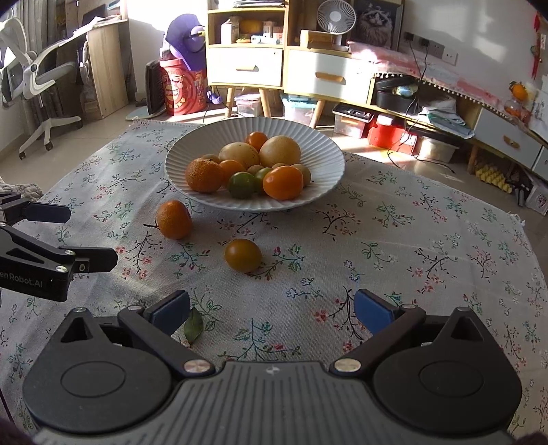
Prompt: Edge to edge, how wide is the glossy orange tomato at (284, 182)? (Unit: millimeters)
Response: roughly 37 mm

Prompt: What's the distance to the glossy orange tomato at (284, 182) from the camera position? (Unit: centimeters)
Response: roughly 23 cm

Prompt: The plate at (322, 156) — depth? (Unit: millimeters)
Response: roughly 301 mm

